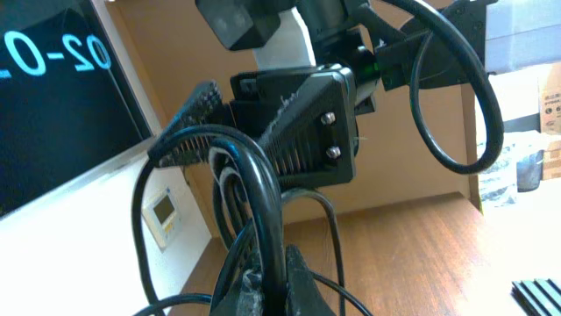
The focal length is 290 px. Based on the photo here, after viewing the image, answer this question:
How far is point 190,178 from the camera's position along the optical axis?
0.934 metres

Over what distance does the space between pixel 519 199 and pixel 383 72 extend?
241.3 centimetres

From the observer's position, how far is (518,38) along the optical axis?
0.644 feet

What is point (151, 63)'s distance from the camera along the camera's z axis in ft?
2.686

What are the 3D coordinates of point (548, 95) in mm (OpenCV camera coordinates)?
(2035, -482, 2144)

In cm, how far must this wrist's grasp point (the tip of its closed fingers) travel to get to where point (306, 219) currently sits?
84.7

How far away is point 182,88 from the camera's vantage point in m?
0.831

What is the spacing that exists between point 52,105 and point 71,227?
10.69 inches

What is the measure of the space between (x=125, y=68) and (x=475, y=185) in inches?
41.81

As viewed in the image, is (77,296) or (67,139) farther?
(67,139)

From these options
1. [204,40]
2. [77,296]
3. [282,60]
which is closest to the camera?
[282,60]

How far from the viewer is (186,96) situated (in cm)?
83.9

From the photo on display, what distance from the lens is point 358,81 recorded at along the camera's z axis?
0.252 m

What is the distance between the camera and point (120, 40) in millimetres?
806

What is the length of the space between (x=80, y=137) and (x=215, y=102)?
58.8cm

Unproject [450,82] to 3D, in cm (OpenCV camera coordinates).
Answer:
(13.3, -6.0, 22.3)

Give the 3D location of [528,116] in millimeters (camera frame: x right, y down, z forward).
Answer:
(1948, -333, 2218)

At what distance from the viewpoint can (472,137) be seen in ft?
2.479

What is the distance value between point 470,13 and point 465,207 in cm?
68.5

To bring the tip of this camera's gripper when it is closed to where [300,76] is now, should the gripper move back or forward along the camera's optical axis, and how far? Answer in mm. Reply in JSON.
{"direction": "forward", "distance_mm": 85}

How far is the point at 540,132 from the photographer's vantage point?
7.354ft

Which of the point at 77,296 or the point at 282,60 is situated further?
the point at 77,296

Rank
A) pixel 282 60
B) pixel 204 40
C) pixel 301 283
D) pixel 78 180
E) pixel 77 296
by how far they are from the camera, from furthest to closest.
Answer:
pixel 204 40 > pixel 78 180 > pixel 77 296 > pixel 282 60 > pixel 301 283

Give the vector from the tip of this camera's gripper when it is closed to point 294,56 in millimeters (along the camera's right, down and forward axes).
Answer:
(10, -105, 105)

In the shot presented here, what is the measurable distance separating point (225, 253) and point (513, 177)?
198.8cm

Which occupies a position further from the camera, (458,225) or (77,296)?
(458,225)

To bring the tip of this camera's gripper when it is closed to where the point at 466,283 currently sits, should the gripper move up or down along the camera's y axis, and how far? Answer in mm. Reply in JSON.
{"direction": "down", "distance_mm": 206}
